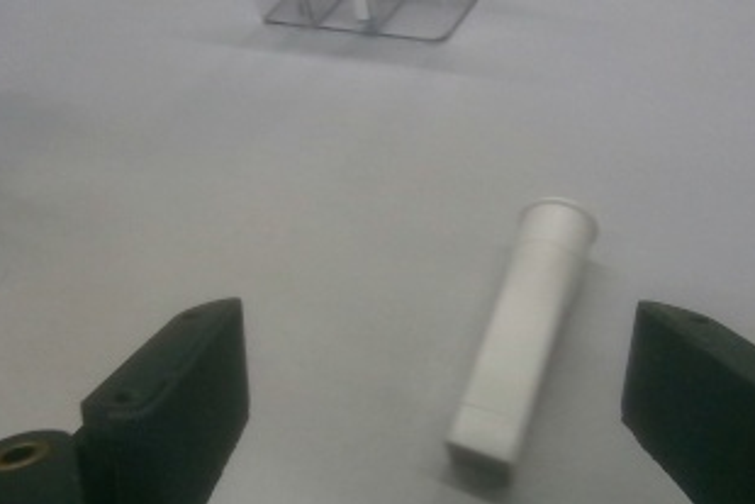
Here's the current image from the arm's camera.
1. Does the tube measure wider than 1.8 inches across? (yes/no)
No
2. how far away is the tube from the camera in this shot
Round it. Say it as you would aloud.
Six inches
